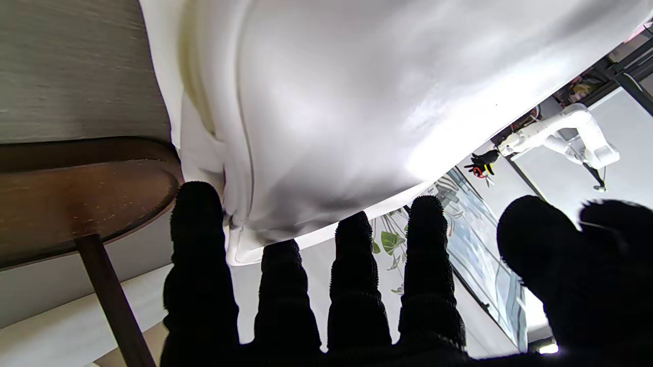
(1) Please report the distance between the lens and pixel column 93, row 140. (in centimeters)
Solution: 14.3
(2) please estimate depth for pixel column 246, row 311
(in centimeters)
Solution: 49.9
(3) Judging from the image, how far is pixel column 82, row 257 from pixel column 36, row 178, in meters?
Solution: 0.095
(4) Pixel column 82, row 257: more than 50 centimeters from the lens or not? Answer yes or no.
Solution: no
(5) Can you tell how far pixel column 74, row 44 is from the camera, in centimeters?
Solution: 10.4
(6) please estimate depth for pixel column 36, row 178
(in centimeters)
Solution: 12.8
